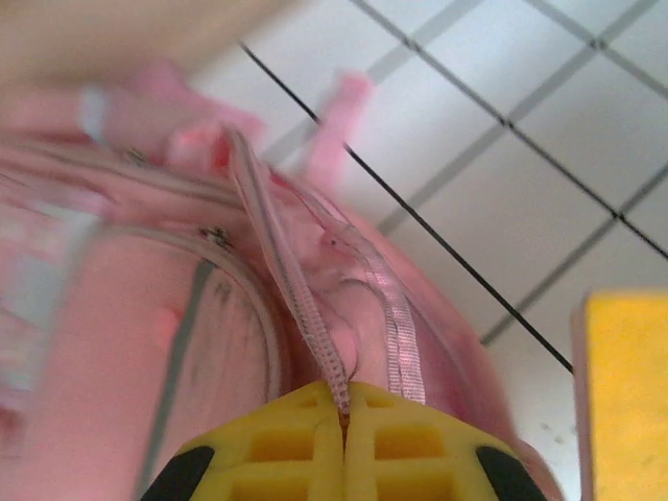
Ranking pixel (x=251, y=299) and pixel (x=305, y=113) by depth, the farther comes out as pixel (x=305, y=113).
Ranking the fabric at pixel (x=125, y=355) and pixel (x=337, y=26) by depth, the farther comes out as pixel (x=337, y=26).
Ranking pixel (x=25, y=165) and pixel (x=111, y=445) by depth, the farther comes out as pixel (x=25, y=165).
